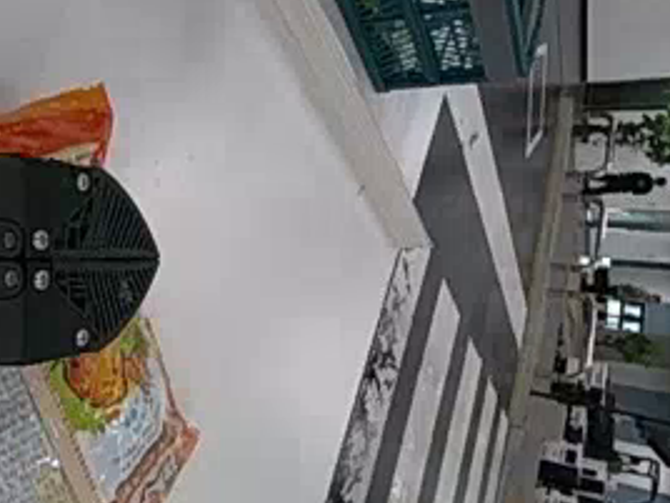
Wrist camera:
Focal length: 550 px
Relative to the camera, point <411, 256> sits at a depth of two hundred ninety centimetres.
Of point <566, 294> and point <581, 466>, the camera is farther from point <581, 466>.
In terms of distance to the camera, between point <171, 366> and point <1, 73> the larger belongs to point <171, 366>.
